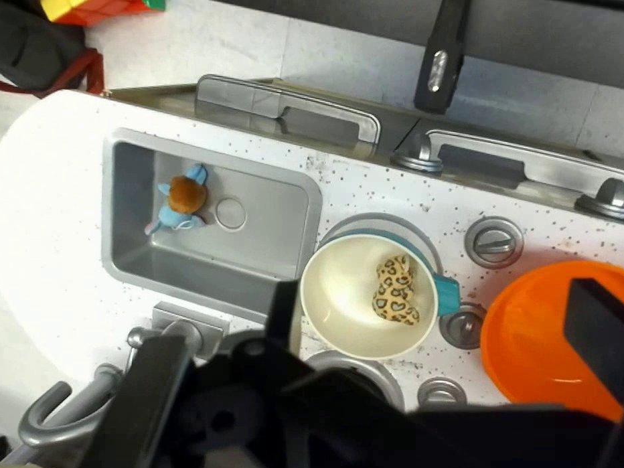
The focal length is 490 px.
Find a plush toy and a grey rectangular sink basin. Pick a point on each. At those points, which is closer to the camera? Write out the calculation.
Plush toy: at (186, 193), depth ≈ 55.6 cm
Grey rectangular sink basin: at (215, 265), depth ≈ 61.3 cm
Depths: 55.6 < 61.3
Closer to the camera: plush toy
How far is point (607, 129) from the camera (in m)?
0.90
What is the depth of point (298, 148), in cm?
48.0
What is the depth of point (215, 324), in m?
0.57
